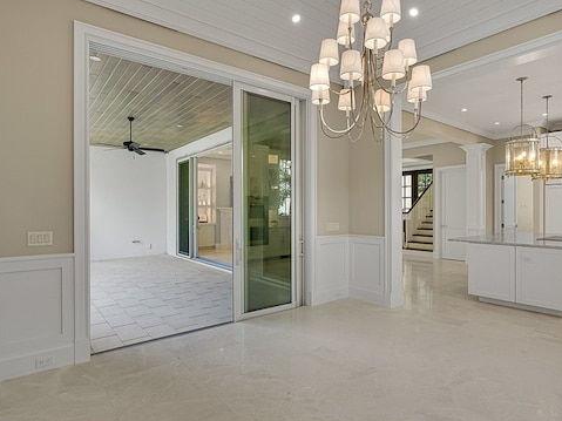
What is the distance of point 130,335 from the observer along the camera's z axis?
382 cm

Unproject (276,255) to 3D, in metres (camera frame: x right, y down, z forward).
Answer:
(-0.05, 0.59, 4.60)

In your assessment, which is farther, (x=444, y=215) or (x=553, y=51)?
(x=444, y=215)

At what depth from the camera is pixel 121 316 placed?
4565 mm

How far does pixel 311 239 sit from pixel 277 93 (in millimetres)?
1978

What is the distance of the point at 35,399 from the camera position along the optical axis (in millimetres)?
2576

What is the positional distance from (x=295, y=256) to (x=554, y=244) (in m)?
3.30

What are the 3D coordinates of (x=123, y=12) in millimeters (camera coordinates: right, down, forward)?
(-1443, -1839, 3393)

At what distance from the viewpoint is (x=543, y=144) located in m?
7.12

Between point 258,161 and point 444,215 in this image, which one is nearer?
point 258,161

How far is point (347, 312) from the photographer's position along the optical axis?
4.39m

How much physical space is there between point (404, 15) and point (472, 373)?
3689 millimetres

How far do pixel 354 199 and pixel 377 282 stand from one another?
4.06 ft

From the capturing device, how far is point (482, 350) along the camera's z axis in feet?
10.2

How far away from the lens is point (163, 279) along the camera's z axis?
690 centimetres

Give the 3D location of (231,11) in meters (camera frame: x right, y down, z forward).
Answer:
(-0.50, -2.08, 3.72)

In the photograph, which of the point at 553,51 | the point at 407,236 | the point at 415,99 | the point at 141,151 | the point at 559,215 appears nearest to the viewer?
the point at 415,99

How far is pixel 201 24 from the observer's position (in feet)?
12.3

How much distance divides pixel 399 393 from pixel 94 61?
4.98m

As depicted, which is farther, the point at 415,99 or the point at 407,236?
the point at 407,236

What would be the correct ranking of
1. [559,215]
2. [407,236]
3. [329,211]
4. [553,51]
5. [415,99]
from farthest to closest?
[407,236], [559,215], [329,211], [553,51], [415,99]

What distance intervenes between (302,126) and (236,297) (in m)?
2.41

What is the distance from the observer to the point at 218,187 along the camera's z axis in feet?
39.0
